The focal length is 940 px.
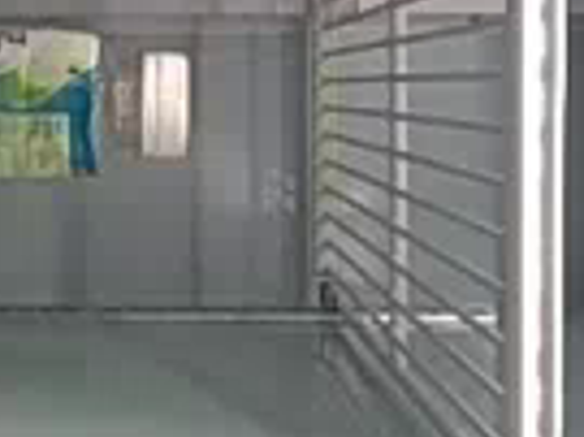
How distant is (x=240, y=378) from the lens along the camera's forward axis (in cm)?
48.5

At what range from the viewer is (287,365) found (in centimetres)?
50.6

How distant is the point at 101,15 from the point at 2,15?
6.5 centimetres

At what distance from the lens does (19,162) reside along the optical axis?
0.337 m

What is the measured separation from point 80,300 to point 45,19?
19.0 cm

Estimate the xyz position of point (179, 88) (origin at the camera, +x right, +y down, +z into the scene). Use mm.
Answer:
(-42, -48, 343)

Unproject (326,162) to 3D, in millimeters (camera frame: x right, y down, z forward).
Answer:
(19, -36, 602)

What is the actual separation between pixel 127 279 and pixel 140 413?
21.9 cm

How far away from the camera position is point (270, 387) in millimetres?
472

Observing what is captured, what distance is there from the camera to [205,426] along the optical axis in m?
0.413

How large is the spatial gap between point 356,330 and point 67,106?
29.3 centimetres

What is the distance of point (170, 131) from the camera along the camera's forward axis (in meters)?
0.346

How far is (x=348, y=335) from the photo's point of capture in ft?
1.875

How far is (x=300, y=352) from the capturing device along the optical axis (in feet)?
1.743

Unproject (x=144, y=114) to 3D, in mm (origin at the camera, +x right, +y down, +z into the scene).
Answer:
(-55, -38, 343)

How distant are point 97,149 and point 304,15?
301 mm

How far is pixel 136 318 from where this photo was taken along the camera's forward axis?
0.583m
